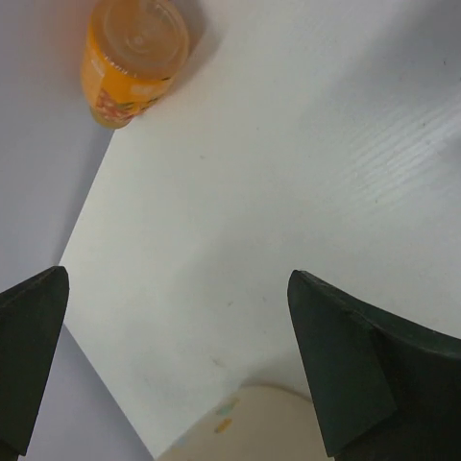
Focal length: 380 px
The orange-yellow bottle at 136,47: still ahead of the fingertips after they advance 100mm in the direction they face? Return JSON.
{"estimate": true}
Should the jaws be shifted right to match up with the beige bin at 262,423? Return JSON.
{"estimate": true}
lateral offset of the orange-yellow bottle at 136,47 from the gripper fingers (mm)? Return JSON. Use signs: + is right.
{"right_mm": -26}
